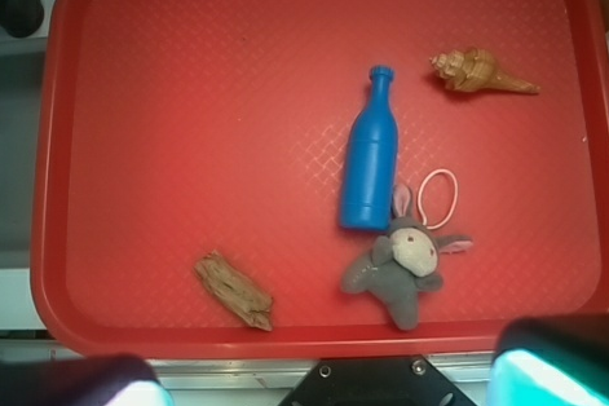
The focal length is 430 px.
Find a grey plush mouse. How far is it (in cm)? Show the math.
Pixel: (402, 260)
Endpoints: (376, 239), (443, 284)
Size in pixels = √((443 - 376)² + (284 - 239)²) = 81 px
Real size ≈ 5.0 cm
Distance from the camera = focal length × real size / size in pixels = 430 × 5.0 / 81 = 26.5 cm
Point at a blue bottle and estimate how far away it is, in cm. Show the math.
Pixel: (370, 153)
Endpoints: (362, 229), (382, 66)
Size in pixels = √((382 - 362)² + (229 - 66)²) = 164 px
Real size ≈ 10.9 cm
Distance from the camera = focal length × real size / size in pixels = 430 × 10.9 / 164 = 28.6 cm
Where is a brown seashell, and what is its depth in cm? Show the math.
Pixel: (480, 73)
Endpoints: (485, 51), (485, 89)
Size in pixels = 89 - 51 = 38 px
Real size ≈ 2.5 cm
Distance from the camera = focal length × real size / size in pixels = 430 × 2.5 / 38 = 28.3 cm
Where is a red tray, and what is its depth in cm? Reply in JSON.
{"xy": [53, 153], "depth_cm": 27.9}
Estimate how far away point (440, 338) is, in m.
0.268
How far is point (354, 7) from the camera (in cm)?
31.0
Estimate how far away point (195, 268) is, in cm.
27.6
